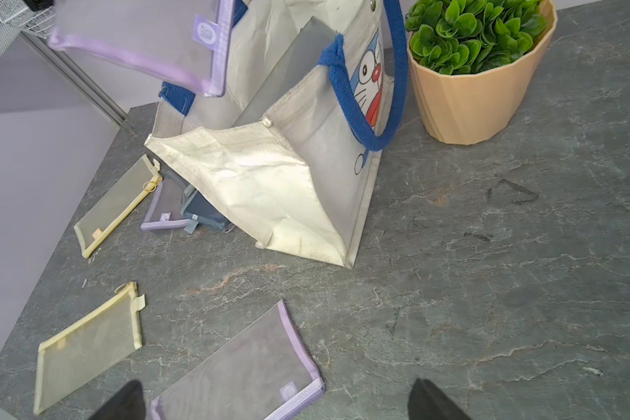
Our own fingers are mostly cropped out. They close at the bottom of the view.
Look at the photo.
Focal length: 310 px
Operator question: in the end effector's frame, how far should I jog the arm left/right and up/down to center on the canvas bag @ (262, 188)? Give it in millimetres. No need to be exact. Left by 16 mm, down by 28 mm.
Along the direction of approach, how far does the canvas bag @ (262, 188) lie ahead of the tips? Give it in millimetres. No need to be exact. Roughly 259 mm.
